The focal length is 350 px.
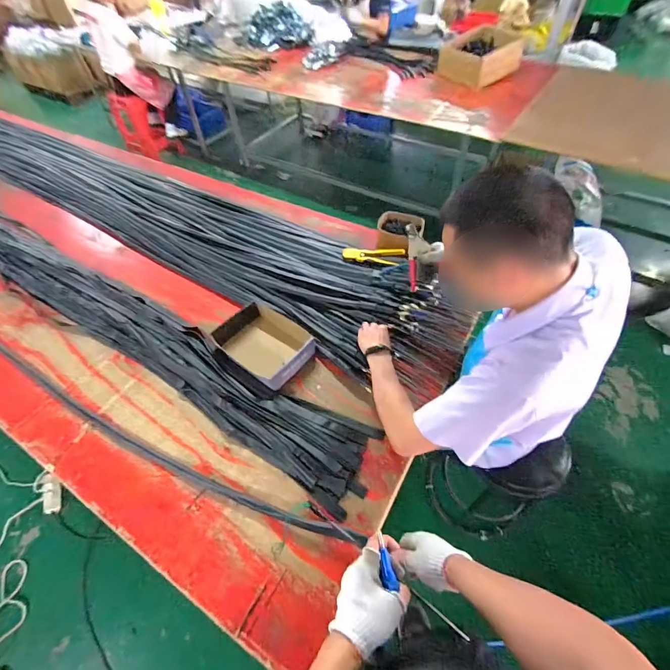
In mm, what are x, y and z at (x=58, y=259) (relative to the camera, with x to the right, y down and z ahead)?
(-1029, -279, 1301)

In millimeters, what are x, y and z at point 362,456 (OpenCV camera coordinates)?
(66, 292, 839)

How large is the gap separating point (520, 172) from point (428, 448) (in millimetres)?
488

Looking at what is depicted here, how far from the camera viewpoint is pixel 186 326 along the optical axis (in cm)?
108.0

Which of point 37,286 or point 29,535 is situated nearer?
point 37,286

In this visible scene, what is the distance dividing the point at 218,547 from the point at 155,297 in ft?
2.729

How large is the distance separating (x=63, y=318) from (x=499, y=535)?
1.706m

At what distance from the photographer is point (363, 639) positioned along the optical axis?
46.1cm

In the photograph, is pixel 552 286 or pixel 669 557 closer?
pixel 552 286

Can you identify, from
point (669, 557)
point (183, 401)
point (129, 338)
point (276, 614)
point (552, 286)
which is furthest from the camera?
point (669, 557)

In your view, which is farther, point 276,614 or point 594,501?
point 594,501

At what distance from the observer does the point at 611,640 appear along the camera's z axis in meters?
0.357

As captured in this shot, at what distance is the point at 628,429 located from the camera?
60.63 inches

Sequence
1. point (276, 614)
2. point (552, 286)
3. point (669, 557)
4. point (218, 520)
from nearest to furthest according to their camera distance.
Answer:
point (552, 286) → point (276, 614) → point (218, 520) → point (669, 557)

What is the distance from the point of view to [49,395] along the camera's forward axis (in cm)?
97.5

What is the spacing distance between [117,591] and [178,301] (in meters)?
1.118

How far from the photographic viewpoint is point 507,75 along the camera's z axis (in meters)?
2.038

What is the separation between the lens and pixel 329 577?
0.698 m

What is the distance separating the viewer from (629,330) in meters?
2.163

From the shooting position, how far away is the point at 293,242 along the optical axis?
51.80 inches

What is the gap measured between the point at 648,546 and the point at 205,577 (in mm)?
1501

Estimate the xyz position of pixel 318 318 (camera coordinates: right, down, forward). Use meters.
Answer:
(-0.050, -0.052, 1.070)

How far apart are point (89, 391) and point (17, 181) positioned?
1.322 m
